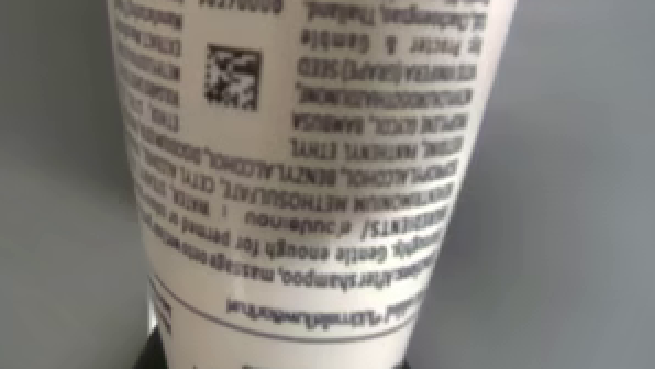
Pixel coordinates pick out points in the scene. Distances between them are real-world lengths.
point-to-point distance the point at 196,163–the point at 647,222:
8.2 cm
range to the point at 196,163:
6.1 cm
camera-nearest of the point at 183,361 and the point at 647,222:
The point at 183,361
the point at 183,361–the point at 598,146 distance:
7.6 cm
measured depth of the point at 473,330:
12.4 cm
